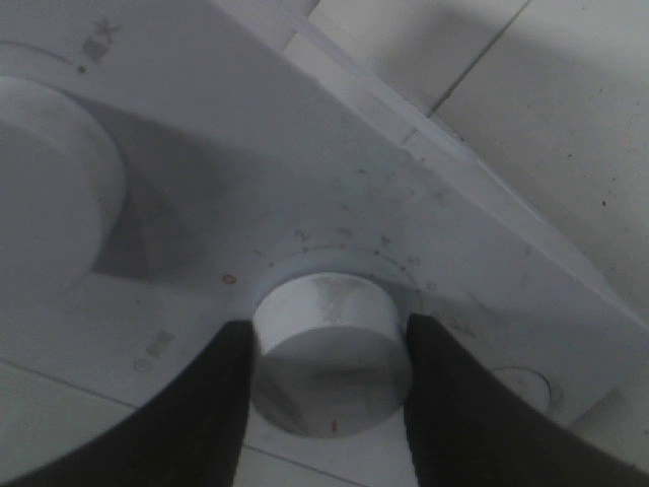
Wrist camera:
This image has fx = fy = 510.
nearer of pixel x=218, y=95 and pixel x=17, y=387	Pixel x=218, y=95.
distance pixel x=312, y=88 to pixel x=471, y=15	13.9 inches.
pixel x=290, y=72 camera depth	3.7 inches.
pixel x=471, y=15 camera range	15.8 inches.
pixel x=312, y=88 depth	3.8 inches.
